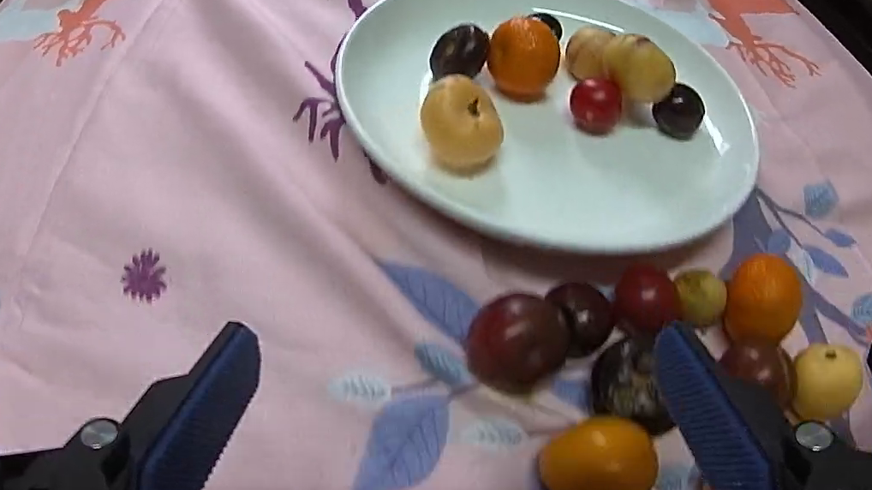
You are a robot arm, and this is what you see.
If this photo were rotated 180 degrees, would the tan-orange round fruit located at (766,287) end up to the right or left of the small red fruit located at (594,101)? left
If someone looks at this photo as it is, which side, left or right, should they search for the tan-orange round fruit located at (766,287)? right
For someone opposite the camera, to bring the tan round fruit located at (462,125) closer to the small red fruit located at (594,101), should I say move it to your left or right? left
